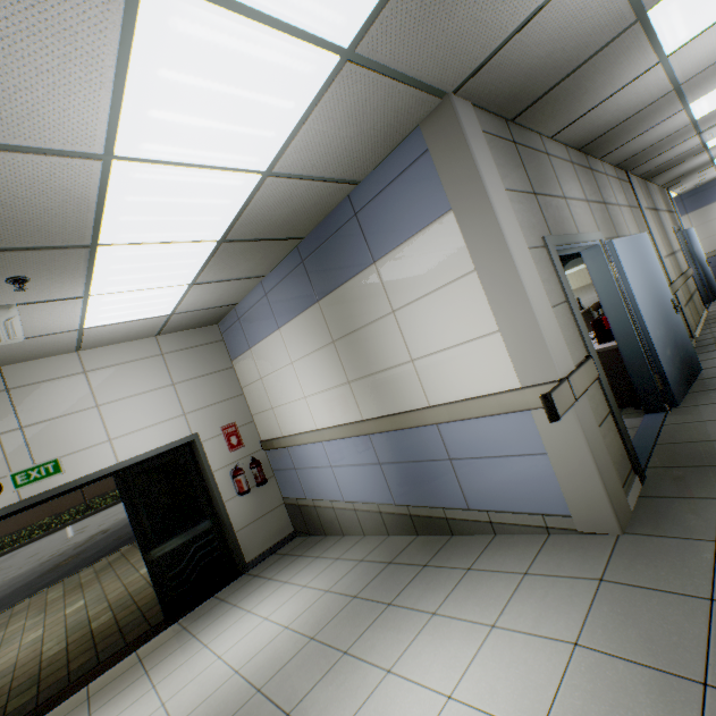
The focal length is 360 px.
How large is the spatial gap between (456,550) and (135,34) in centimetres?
398

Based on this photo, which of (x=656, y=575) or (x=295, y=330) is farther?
(x=295, y=330)

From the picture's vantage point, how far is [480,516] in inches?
131

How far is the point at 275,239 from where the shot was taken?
3852mm

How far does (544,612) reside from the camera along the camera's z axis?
2.14 meters

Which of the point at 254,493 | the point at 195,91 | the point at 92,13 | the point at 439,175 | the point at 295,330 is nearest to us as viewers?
the point at 92,13

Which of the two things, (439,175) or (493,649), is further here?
(439,175)

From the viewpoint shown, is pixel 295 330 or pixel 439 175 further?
pixel 295 330

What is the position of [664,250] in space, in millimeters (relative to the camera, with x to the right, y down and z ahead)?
(5977, -2102, 7063)

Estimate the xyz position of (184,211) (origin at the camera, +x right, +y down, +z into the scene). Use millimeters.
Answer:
(-1311, -1105, 2754)

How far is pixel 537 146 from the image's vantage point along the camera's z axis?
3597 mm

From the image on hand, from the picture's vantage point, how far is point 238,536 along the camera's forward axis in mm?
5656

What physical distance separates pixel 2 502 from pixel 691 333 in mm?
10445

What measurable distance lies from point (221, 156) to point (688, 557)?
372 cm

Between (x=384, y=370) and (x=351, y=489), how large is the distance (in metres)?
1.90

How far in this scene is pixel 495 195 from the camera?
2.59m

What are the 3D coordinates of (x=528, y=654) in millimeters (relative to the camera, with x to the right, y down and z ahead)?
(907, 1577, 1922)

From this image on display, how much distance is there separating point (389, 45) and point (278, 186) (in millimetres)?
1264

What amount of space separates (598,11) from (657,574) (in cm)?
346

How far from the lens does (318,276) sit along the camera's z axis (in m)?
4.11

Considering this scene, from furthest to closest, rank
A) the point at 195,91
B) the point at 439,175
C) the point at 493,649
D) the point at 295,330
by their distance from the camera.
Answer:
the point at 295,330 > the point at 439,175 > the point at 493,649 > the point at 195,91

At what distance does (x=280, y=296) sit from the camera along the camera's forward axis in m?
4.75

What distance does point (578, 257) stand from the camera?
7410mm
